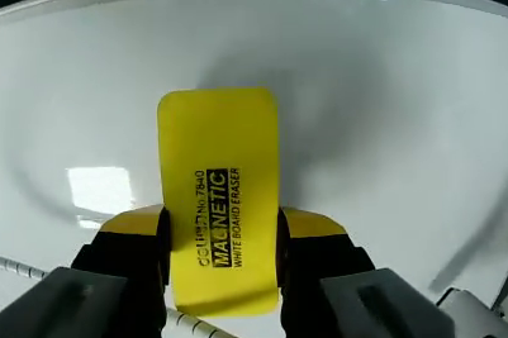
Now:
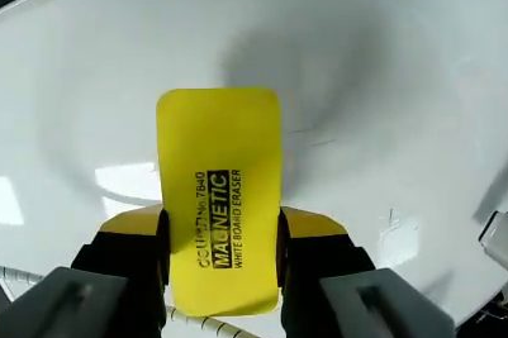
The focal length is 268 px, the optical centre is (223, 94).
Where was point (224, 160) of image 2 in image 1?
moved
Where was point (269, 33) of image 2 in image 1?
hidden
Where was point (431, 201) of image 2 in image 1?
hidden
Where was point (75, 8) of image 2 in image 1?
[18, 46]
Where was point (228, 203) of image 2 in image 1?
moved
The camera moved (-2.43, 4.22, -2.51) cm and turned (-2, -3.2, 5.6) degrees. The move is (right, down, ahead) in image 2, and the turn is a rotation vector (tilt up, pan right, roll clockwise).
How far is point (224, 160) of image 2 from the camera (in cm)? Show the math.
In image 1: it moved, so can't triangulate
Depth by eye ≈ 9.4 cm
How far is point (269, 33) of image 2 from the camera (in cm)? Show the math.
In image 1: hidden, so can't triangulate
Depth by eye ≈ 17.8 cm
